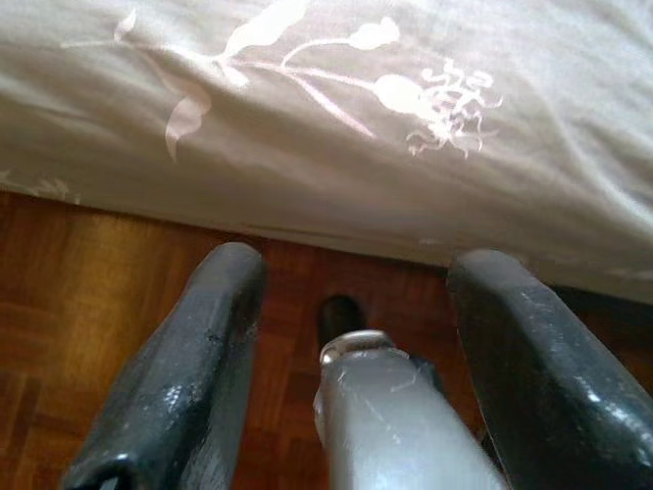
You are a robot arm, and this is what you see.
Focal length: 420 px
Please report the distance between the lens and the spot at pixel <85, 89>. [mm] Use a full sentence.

The spot at pixel <85, 89> has a depth from the camera of 257 mm.

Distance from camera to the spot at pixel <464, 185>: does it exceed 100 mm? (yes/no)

Yes

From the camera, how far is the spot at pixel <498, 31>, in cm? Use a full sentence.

The estimated depth of the spot at pixel <498, 31> from the camera is 24.7 cm.

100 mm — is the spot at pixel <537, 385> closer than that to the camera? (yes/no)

Yes

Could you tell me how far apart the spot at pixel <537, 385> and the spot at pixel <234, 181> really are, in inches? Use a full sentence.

The estimated distance from the spot at pixel <234, 181> to the spot at pixel <537, 385> is 9.6 in.

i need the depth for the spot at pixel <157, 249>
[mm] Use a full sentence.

The distance between the lens and the spot at pixel <157, 249> is 685 mm.

